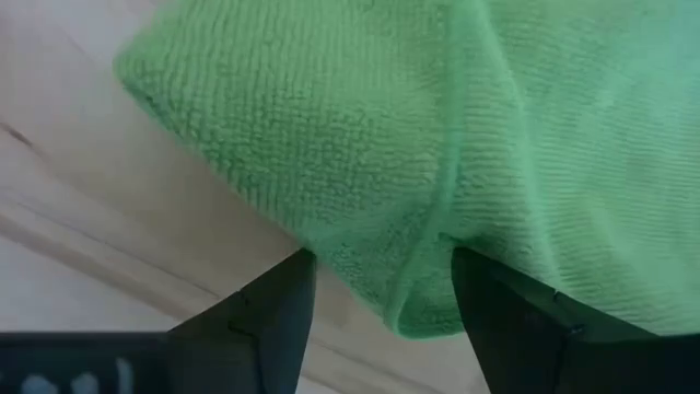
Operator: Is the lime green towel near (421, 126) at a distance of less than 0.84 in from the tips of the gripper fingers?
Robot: No
